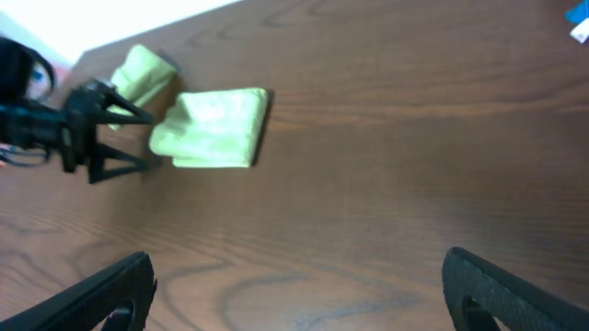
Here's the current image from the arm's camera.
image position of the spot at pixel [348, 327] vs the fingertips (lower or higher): Lower.
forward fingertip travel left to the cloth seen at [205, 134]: 0.322 m.
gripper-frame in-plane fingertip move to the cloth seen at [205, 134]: 0.122 m to the left, then 0.064 m down.
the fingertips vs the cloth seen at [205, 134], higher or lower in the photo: Lower.
